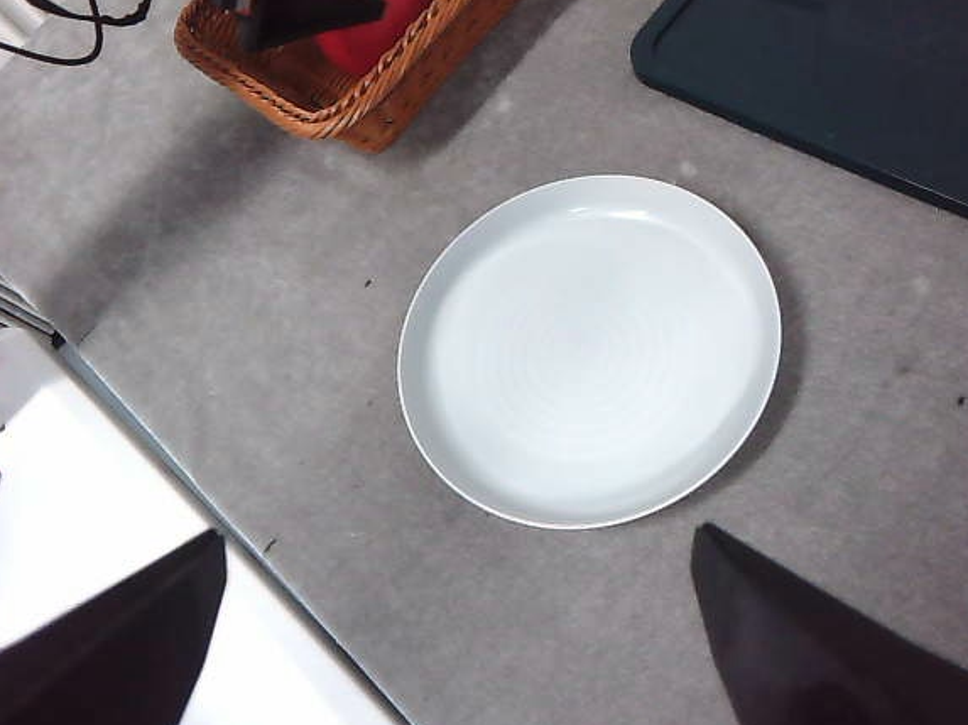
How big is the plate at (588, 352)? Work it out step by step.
Actual size ~ 18.7 cm
Edge pixels: (402, 414), (776, 290)
Size in pixels = sqrt((776 - 402)**2 + (414 - 290)**2) = 394 px
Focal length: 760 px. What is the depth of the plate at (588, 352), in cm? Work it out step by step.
Distance = focal length * actual size / size in pixels = 760 * 18.7 / 394 = 36.1 cm
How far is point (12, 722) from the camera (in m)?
0.073
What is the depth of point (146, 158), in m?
0.577
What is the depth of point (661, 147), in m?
0.413
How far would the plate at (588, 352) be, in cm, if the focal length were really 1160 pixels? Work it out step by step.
Distance = focal length * actual size / size in pixels = 1160 * 18.7 / 394 = 55.1 cm
